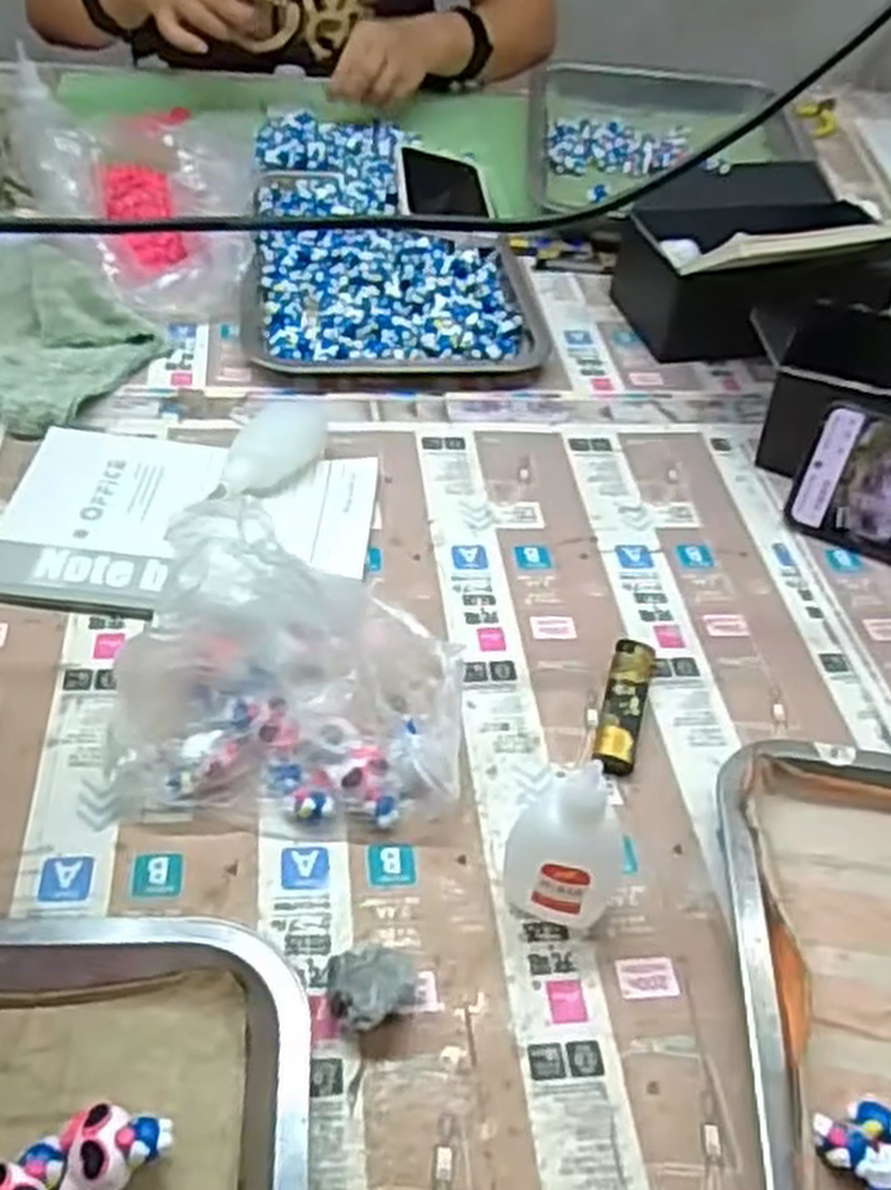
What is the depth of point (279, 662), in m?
0.390
